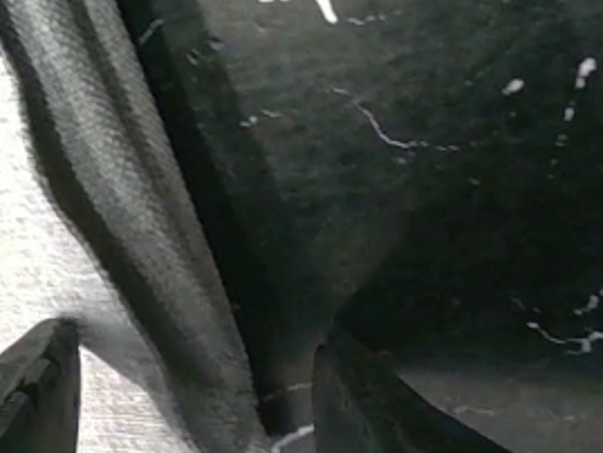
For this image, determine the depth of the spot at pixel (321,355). 0.140 meters
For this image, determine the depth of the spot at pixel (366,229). 0.140 meters
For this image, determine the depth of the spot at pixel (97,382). 0.165 meters
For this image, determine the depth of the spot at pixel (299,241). 0.146 meters
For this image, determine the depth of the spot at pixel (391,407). 0.108 meters
